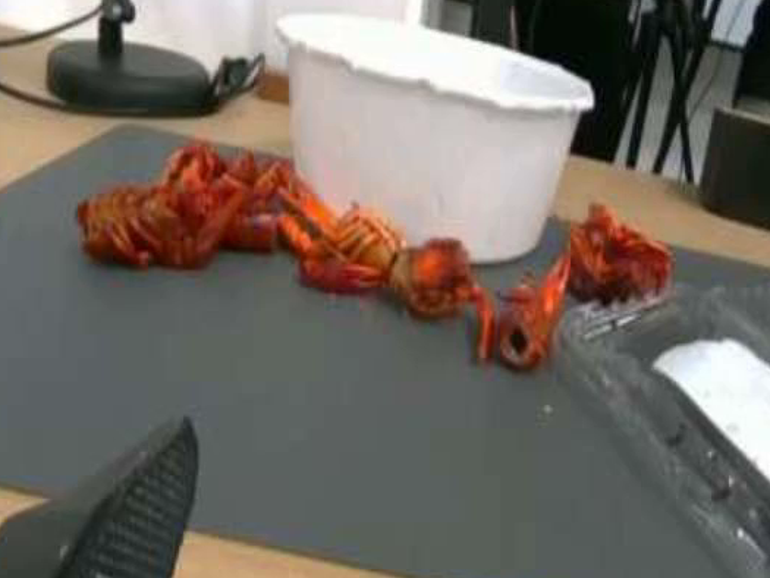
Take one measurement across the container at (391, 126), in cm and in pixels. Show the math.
Real size ≈ 18.5 cm
Edge pixels: (290, 98), (559, 173)
Size in the image = √((559 − 290)² + (173 − 98)²) = 279 px
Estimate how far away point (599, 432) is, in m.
0.340
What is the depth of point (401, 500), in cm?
27.5
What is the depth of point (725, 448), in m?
0.318
